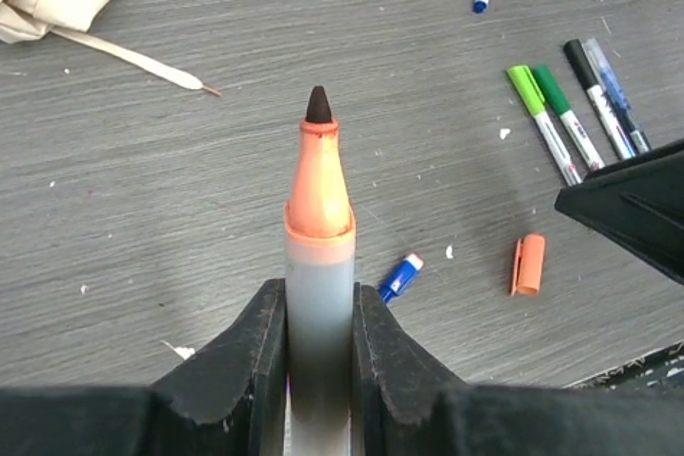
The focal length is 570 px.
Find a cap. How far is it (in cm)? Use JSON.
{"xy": [529, 252], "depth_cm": 39.3}
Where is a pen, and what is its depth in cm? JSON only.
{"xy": [519, 75], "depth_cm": 43.0}
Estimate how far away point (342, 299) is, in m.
0.116
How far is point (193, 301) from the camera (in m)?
0.342
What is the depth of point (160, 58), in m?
0.366
